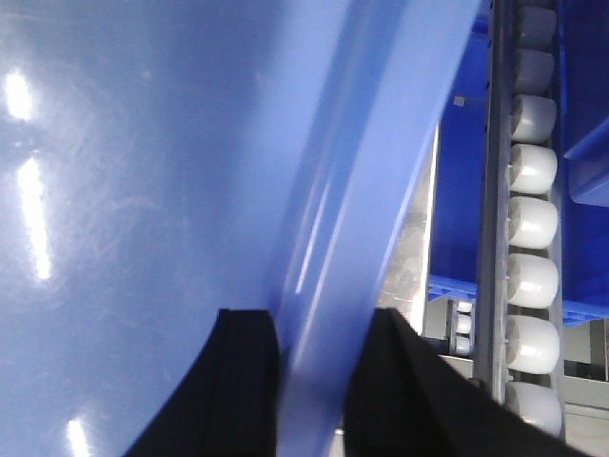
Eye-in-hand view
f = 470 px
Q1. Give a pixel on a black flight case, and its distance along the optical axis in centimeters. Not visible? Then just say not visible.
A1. not visible

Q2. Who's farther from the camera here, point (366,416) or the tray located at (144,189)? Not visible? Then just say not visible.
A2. the tray located at (144,189)

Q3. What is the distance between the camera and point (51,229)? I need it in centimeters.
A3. 15.6 centimeters

